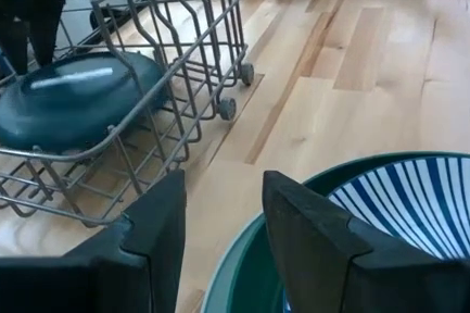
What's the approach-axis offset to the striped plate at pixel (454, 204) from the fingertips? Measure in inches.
3.8 inches
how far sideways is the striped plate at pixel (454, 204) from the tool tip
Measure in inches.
right 6.2 inches
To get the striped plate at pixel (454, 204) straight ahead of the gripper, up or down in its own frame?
down
